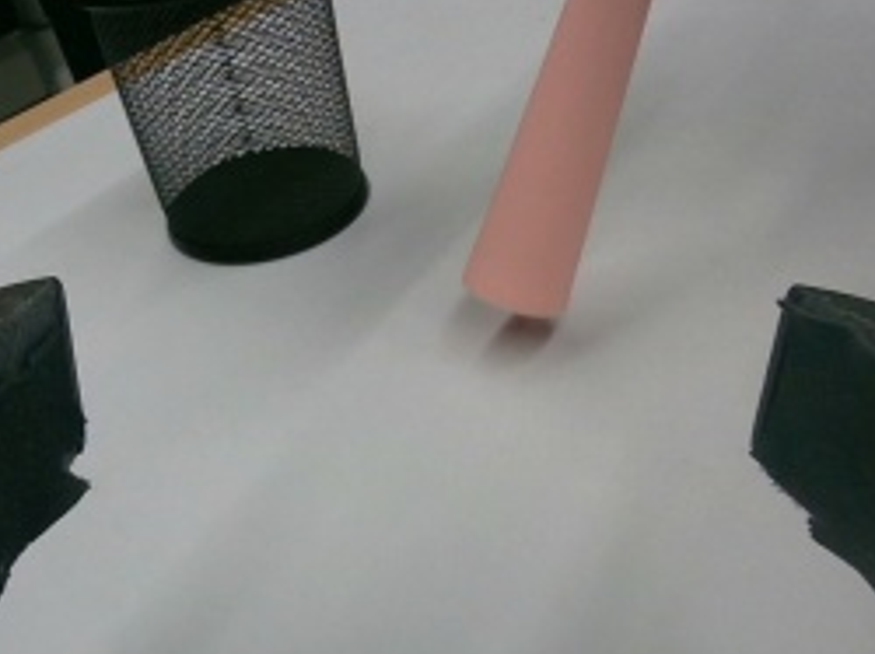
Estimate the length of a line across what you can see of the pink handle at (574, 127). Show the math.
Actual size ≈ 2.5 cm
Edge pixels: (522, 112), (610, 138)
Apparent size = √((610 − 522)² + (138 − 112)²) = 92 px
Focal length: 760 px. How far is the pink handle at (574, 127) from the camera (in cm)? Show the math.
Depth = focal length × actual size ÷ apparent size = 760 × 2.5 ÷ 92 = 20.7 cm
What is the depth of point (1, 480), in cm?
7.8
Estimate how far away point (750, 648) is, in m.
0.147
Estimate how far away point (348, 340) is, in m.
0.241
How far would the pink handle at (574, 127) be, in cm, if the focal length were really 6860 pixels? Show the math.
Depth = focal length × actual size ÷ apparent size = 6860 × 2.5 ÷ 92 = 186.4 cm
